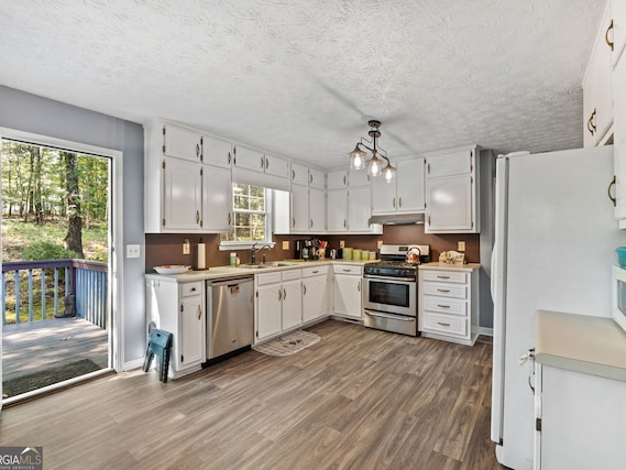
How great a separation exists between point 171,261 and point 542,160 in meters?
3.33

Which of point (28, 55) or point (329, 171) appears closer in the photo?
point (28, 55)

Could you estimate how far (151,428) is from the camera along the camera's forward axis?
82.7 inches

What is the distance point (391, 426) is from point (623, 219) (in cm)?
178

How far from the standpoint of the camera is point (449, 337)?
12.2ft

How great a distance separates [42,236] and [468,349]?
6455 mm

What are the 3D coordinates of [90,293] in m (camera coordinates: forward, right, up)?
(4.63, -3.23, -0.85)

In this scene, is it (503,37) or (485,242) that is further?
(485,242)

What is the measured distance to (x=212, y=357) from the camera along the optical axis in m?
3.09

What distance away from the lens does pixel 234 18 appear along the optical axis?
5.21 feet

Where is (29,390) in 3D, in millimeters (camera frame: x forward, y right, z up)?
(2640, -2340, -1283)

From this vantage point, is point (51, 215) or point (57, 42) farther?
point (51, 215)

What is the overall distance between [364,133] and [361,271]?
1.96 metres

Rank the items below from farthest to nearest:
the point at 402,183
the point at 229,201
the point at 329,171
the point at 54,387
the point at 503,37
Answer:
the point at 329,171, the point at 402,183, the point at 229,201, the point at 54,387, the point at 503,37

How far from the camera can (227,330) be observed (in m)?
3.22

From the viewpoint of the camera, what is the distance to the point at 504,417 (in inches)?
67.1

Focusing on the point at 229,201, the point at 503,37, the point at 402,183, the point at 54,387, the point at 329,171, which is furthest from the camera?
the point at 329,171

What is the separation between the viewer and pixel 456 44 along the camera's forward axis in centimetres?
176

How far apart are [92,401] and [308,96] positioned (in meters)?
2.93

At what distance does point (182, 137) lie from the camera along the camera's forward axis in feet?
10.3

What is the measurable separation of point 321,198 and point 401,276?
6.24 feet

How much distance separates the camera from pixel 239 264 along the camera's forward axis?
13.3ft

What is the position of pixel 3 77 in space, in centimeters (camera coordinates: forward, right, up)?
(222, -214, 109)
